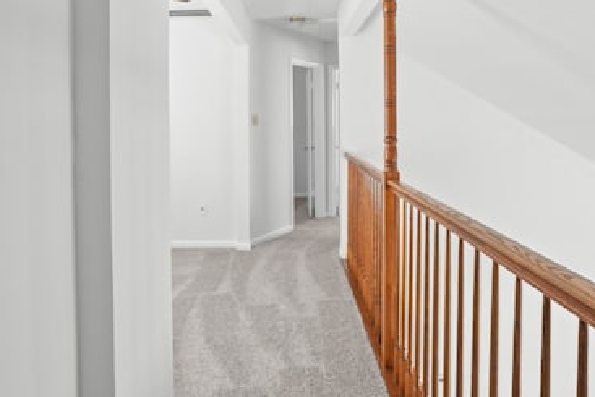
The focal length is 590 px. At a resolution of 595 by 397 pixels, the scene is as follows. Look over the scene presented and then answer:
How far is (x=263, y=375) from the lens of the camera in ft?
10.3

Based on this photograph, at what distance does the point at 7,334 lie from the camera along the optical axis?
114 centimetres

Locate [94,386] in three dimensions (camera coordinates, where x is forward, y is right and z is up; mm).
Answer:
(1540, -519, -477)

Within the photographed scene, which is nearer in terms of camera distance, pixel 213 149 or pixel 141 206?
pixel 141 206

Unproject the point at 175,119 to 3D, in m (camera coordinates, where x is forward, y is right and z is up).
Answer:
(6.19, -1.30, 0.85)

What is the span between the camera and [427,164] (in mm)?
4953

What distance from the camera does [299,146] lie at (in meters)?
9.94

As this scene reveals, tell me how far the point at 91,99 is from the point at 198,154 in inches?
190

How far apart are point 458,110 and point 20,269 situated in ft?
12.2

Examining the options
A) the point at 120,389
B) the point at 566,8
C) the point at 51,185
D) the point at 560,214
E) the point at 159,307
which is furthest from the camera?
the point at 560,214

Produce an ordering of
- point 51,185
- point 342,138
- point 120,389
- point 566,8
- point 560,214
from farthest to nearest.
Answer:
point 342,138 > point 560,214 > point 566,8 > point 120,389 > point 51,185

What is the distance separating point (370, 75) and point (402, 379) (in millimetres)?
3292

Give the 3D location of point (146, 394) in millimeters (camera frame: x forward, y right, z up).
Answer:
(1911, -478, -616)

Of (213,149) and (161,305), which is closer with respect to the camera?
(161,305)

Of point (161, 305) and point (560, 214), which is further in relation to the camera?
point (560, 214)

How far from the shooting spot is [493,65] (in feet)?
11.7

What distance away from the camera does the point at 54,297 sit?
1.37 meters

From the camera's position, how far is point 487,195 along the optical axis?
436cm

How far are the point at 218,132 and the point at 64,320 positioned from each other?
16.0ft

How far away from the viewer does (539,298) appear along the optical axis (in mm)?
3919

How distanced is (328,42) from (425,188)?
12.4ft

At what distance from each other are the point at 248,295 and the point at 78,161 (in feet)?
10.4

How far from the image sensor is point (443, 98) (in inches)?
177
